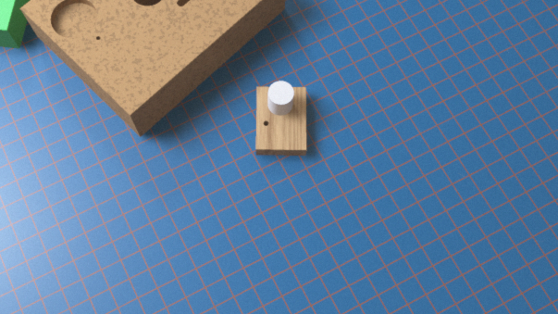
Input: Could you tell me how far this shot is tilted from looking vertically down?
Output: 20°
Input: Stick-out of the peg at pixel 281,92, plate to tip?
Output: 27 millimeters
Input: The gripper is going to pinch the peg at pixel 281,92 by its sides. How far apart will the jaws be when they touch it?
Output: 25 millimeters
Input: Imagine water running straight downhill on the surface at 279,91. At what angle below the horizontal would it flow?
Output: 0°
